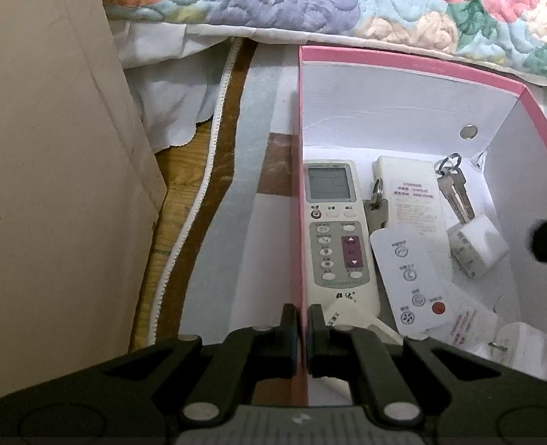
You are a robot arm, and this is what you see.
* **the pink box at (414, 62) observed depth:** 23.0 cm
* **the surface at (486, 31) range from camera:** 24.2 cm
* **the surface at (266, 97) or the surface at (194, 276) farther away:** The surface at (266, 97)
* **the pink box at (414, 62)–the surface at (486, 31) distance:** 11.0 cm
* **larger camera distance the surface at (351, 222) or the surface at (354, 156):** The surface at (354, 156)
